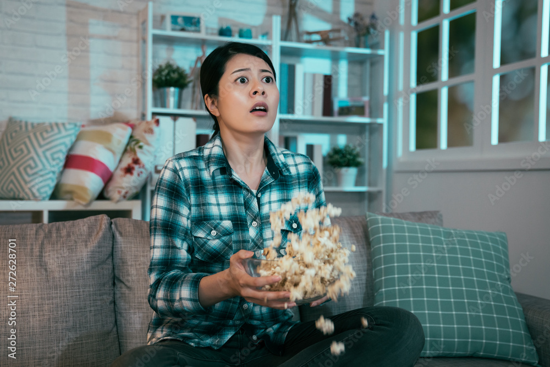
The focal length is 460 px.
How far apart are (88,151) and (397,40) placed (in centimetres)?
220

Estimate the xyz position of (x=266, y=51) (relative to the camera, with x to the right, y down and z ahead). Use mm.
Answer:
(-58, -894, 3137)

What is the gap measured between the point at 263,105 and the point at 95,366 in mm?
892

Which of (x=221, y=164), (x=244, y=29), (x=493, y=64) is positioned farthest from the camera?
(x=244, y=29)

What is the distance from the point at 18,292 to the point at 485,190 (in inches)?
85.7

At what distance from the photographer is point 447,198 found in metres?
2.73

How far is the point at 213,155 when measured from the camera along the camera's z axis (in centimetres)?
135

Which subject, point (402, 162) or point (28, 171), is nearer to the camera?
point (28, 171)

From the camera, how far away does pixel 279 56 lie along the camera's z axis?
3.23 m

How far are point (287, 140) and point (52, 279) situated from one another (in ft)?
6.78

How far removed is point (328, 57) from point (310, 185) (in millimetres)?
2166

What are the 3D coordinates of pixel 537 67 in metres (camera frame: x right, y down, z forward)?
(1.27, -0.56, 2.23)

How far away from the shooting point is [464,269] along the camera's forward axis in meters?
1.54

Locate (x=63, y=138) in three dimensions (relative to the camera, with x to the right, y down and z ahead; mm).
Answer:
(-1031, -220, 2258)

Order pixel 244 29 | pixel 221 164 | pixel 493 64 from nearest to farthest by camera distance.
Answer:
1. pixel 221 164
2. pixel 493 64
3. pixel 244 29

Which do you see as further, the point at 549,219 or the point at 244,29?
the point at 244,29

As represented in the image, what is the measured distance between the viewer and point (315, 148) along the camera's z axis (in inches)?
128

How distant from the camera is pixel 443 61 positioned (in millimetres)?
2898

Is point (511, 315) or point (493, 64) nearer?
point (511, 315)

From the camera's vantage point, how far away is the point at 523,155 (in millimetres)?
2240

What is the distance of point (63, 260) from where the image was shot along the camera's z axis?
136cm

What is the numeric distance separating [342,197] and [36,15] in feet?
7.77

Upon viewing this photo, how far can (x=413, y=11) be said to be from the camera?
124 inches
